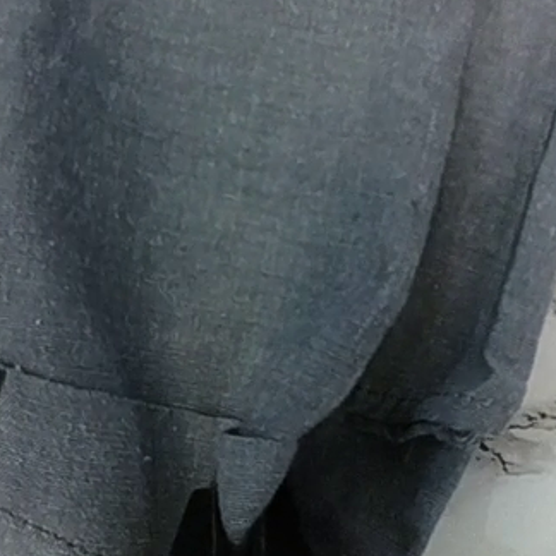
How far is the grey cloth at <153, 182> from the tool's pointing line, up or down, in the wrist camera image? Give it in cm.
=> Up 4.8 centimetres
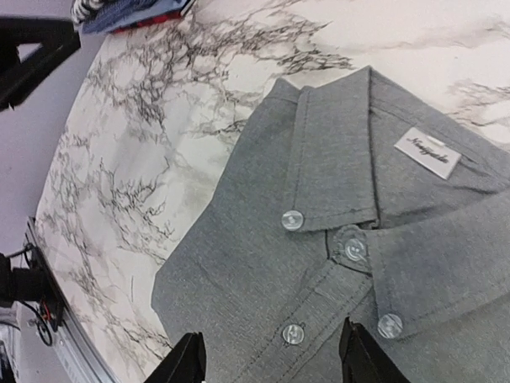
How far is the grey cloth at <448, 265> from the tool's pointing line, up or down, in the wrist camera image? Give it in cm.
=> Up 1.4 centimetres
